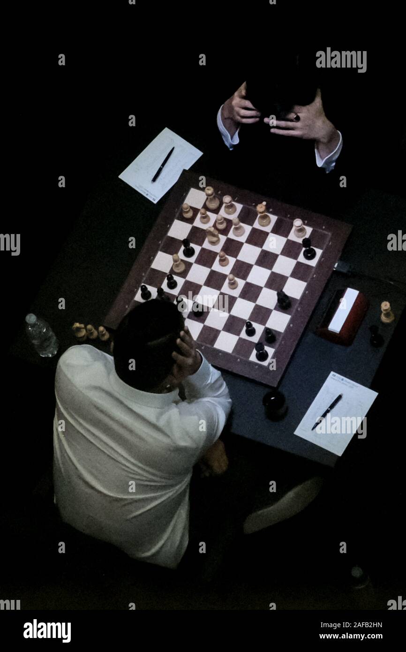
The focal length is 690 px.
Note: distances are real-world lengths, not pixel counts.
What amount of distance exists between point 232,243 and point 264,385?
66 cm

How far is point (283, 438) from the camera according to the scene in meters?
2.63

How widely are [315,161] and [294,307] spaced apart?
71 cm

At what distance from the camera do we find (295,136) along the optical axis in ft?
10.1

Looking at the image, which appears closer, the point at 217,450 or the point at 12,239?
the point at 217,450

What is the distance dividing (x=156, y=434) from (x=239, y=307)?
2.49ft

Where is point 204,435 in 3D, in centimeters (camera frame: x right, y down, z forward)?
(0, 38, 241)

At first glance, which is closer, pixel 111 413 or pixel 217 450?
pixel 111 413

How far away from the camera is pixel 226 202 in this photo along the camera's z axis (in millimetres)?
2979

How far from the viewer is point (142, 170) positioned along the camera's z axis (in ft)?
10.4

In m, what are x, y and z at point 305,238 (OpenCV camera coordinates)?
(0.43, -0.37, 2.89)

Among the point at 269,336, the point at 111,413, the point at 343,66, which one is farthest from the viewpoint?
the point at 343,66

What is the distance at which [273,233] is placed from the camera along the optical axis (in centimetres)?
297

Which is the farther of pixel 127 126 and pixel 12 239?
pixel 12 239

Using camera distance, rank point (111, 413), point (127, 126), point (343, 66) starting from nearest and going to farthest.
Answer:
1. point (111, 413)
2. point (127, 126)
3. point (343, 66)

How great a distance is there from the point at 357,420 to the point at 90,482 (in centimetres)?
102

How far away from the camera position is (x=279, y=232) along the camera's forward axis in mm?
2967

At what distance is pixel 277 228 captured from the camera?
2977mm

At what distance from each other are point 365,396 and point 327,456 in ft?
0.92

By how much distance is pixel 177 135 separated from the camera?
10.5ft

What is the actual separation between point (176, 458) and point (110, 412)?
27cm

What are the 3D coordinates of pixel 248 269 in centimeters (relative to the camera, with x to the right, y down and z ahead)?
(19, -24, 293)

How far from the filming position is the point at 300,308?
281cm
